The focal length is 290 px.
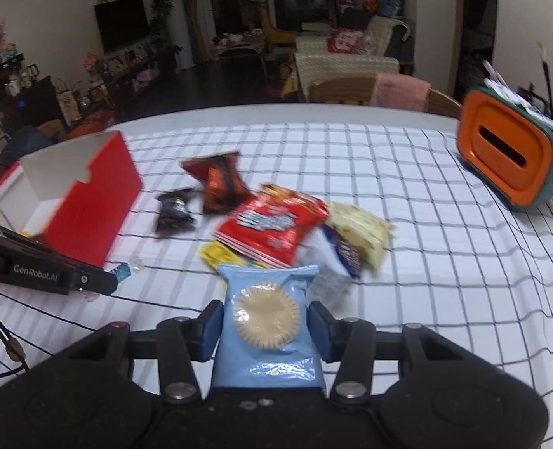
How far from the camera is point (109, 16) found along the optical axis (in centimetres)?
242.6

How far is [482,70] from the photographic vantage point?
2265 mm

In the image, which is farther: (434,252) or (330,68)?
(330,68)

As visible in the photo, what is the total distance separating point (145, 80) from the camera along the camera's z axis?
10.178 feet

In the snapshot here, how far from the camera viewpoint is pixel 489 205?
0.341 meters

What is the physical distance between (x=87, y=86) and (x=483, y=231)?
137.27 inches

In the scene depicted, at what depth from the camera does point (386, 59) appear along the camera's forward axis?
62.62 inches

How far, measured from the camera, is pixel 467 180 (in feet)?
1.264

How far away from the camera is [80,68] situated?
2.253 metres

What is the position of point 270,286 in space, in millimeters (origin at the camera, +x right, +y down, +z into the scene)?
(-3, 31, 143)

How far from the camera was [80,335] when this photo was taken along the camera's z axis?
0.247m

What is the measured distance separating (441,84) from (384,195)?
1981mm

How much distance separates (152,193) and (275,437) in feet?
1.410

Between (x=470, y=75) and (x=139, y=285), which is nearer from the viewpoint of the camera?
(x=139, y=285)

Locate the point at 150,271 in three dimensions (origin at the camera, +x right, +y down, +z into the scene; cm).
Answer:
(-14.4, 5.3, 30.7)

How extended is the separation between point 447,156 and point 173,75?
170.97 inches

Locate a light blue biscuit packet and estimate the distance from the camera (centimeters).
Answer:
(268,325), 12.8 centimeters

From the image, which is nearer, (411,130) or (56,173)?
(56,173)
